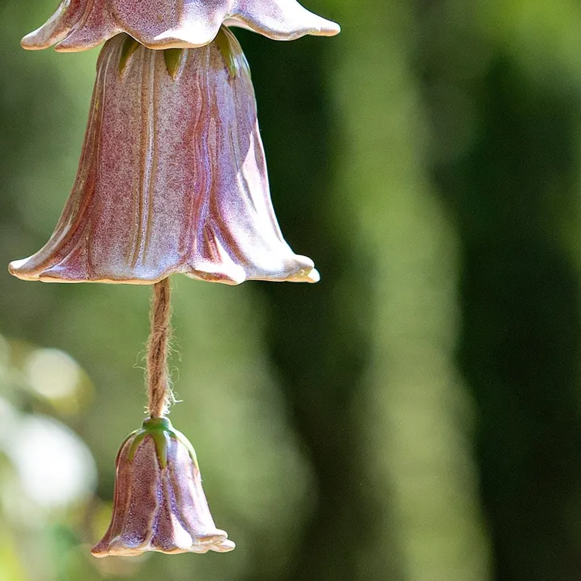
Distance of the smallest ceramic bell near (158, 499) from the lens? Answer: 82.2 centimeters
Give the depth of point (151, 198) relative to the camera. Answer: 82.1 centimeters
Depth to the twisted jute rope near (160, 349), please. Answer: 83.2 centimeters
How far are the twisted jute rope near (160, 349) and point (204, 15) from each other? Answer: 10.8 centimeters
